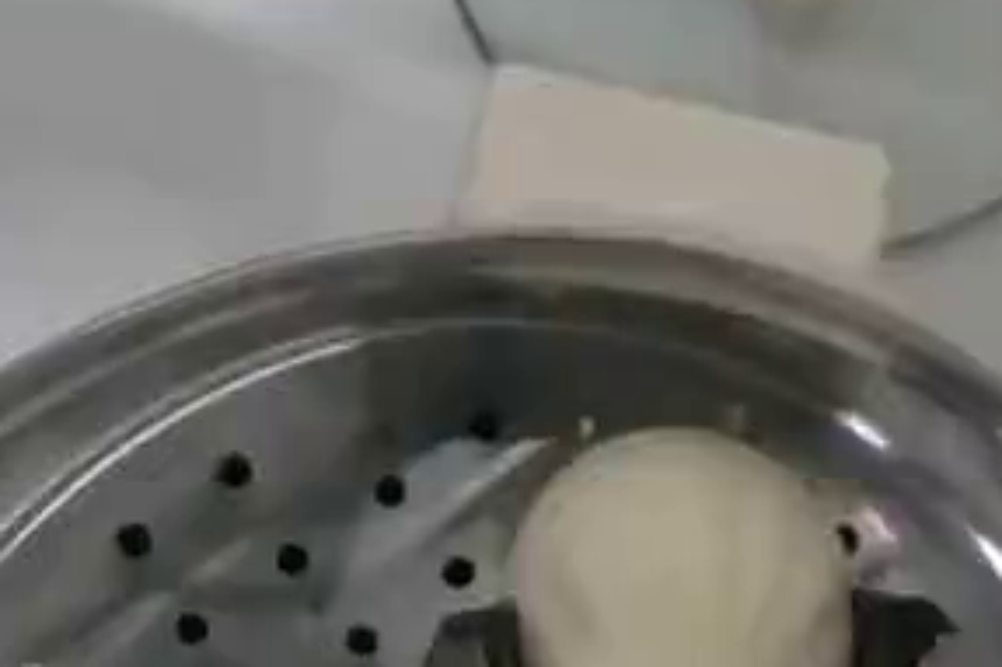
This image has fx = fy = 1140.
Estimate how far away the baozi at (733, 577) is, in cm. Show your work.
True size ≈ 6.0 cm
Edges: (511, 586), (856, 573)
Size in pixels = sqrt((856 - 511)^2 + (586 - 573)^2) = 345 px
Depth = focal length * true size / size in pixels = 1140 * 6.0 / 345 = 19.8 cm
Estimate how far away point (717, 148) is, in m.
0.21
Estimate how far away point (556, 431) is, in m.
0.25
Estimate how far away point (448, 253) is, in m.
0.20
